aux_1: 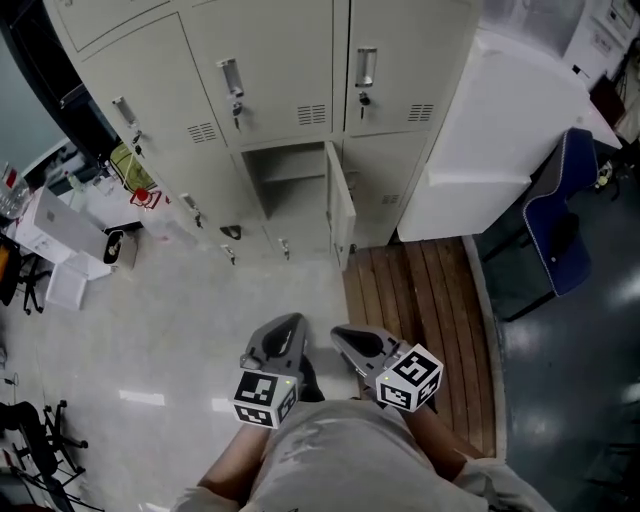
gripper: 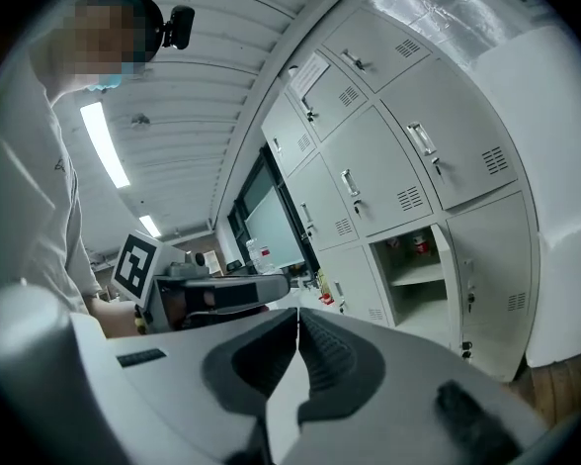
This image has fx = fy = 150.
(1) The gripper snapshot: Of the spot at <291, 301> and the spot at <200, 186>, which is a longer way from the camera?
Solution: The more distant is the spot at <200, 186>.
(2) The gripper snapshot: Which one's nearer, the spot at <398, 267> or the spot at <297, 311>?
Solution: The spot at <297, 311> is nearer.
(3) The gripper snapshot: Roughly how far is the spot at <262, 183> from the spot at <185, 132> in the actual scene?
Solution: Close to 1.46 m.
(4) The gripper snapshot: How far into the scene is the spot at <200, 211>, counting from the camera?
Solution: About 3.63 m.
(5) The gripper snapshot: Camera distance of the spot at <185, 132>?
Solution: Roughly 1.56 m from the viewpoint.
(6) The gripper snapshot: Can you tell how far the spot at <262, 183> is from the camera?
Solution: 2.60 m.
